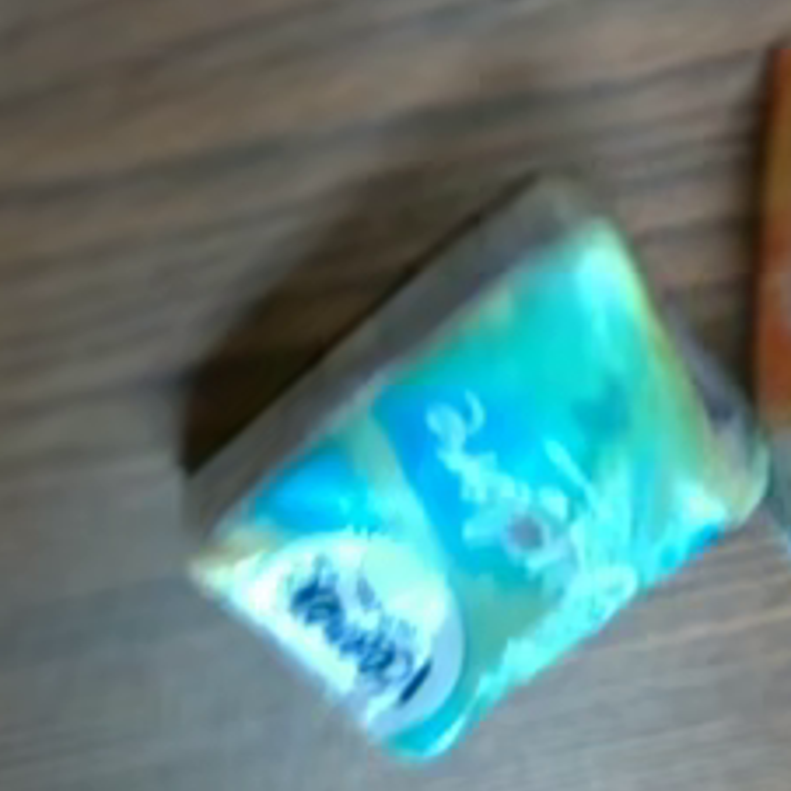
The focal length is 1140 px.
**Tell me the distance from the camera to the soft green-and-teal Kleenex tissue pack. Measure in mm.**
147 mm

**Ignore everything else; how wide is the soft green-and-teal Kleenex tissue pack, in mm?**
68 mm

